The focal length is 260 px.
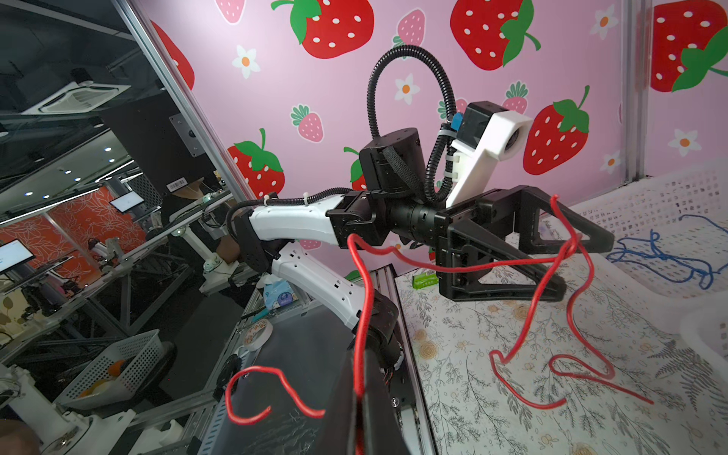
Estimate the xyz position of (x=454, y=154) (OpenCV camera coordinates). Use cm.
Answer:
(9.0, -6.0, 24.4)

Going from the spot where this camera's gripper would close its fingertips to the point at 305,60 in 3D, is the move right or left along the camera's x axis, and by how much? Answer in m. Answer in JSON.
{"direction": "left", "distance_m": 0.127}

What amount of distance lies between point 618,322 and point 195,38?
0.982 metres

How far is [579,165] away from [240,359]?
108.8 cm

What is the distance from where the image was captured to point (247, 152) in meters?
0.675

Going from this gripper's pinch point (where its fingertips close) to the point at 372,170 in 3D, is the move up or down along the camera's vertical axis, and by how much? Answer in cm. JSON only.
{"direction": "up", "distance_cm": 10.6}

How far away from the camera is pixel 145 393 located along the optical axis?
1006mm

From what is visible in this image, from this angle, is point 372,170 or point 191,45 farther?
point 191,45

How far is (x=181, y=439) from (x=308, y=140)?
721 millimetres

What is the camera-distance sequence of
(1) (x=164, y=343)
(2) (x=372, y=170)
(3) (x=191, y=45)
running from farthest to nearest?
(1) (x=164, y=343) > (3) (x=191, y=45) > (2) (x=372, y=170)

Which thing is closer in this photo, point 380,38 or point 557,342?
point 557,342

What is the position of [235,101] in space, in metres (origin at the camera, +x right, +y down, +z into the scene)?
(-0.307, -0.278, 0.627)

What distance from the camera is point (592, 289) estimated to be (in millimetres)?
487

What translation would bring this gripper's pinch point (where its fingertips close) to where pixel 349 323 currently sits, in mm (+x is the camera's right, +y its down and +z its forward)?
(-18, 125, 371)

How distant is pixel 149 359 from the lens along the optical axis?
3.425 feet

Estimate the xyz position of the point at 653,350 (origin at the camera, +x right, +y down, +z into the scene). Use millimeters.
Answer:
(434, 179, 376)

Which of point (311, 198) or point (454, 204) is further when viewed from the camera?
point (311, 198)

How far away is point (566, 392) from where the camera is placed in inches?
14.88

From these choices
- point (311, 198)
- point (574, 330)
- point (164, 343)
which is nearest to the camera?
point (311, 198)

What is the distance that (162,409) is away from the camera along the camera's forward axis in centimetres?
67.5

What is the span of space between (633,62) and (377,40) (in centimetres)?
60.9

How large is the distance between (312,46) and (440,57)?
303 mm

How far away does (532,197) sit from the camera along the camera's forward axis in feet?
0.813

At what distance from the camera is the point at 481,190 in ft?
0.836

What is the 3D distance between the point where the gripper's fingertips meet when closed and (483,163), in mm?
196

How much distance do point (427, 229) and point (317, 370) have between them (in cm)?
48.3

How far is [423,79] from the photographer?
24.41 inches
